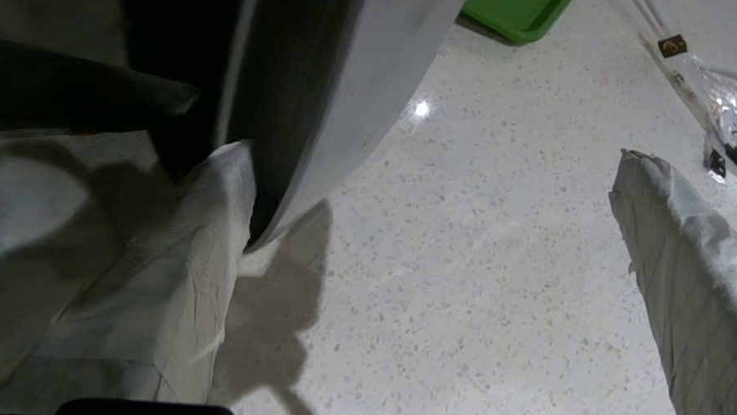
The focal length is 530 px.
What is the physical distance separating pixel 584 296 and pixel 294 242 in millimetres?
178

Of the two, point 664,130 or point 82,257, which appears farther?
point 664,130

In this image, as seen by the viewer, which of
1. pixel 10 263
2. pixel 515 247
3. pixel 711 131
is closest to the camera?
pixel 10 263

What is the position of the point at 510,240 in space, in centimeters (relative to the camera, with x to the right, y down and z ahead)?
(8.4, 1.9, 31.1)

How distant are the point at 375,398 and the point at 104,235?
148 millimetres

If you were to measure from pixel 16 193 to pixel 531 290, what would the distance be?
0.876 feet

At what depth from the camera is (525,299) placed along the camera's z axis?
300 millimetres

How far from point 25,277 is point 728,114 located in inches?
19.34

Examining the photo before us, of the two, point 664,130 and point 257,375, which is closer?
point 257,375

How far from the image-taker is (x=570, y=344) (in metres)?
0.30

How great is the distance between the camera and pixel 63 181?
0.25 metres

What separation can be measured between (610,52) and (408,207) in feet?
0.76

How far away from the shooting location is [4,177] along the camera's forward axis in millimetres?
243

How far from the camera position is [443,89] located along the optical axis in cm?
33.5

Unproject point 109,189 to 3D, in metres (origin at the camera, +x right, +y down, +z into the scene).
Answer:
(-0.123, -0.009, 0.254)

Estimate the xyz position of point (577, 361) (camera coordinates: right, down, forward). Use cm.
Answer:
(12.0, 8.8, 29.8)

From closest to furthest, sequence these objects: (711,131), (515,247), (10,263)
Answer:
(10,263), (515,247), (711,131)

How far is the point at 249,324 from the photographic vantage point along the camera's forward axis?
0.25 m

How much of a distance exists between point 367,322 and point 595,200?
18.1 centimetres

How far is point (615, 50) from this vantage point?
15.85 inches

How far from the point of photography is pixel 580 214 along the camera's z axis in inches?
13.22

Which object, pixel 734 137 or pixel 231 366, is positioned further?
pixel 734 137

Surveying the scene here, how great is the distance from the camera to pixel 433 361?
270mm
